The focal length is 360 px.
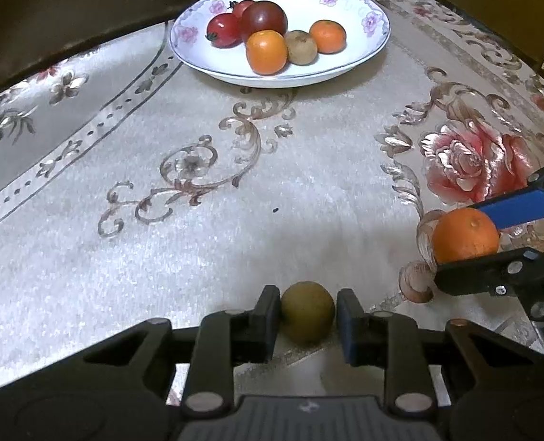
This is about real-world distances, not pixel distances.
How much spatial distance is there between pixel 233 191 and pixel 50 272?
122mm

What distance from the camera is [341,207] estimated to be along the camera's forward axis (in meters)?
0.199

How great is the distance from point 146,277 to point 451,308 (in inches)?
6.25

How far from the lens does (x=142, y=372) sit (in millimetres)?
70

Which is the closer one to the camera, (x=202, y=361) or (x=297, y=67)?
(x=202, y=361)

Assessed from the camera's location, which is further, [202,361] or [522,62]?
[522,62]

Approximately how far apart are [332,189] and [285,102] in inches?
3.34

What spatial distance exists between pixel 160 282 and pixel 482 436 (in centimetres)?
16.2

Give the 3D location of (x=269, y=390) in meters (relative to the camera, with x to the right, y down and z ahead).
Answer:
(-0.002, 0.076, 0.147)

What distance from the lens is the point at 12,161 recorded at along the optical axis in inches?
9.15

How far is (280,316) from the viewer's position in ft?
0.467

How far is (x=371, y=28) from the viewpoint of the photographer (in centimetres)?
26.4

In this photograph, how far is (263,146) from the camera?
0.227 metres

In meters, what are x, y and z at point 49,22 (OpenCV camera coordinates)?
(-0.228, -0.193, 0.263)

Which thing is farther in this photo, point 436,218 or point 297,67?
point 297,67

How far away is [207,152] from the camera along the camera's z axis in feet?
0.744

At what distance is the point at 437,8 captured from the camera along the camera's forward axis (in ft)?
1.102
